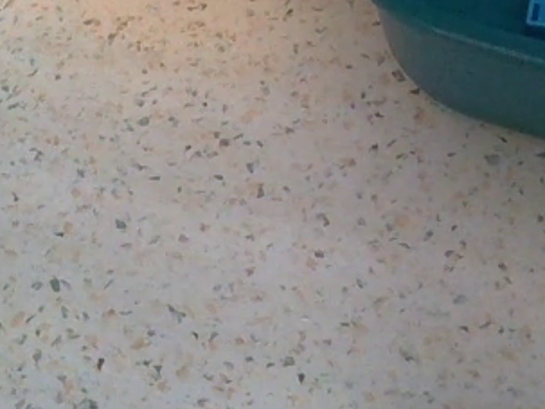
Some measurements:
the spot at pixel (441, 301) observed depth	19.3 cm
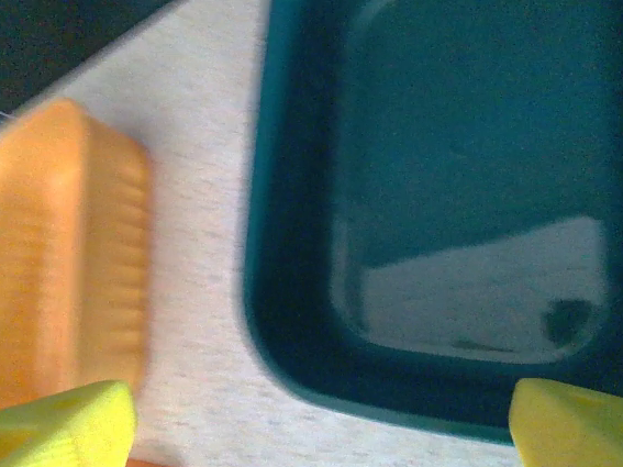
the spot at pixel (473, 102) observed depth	22.3 cm
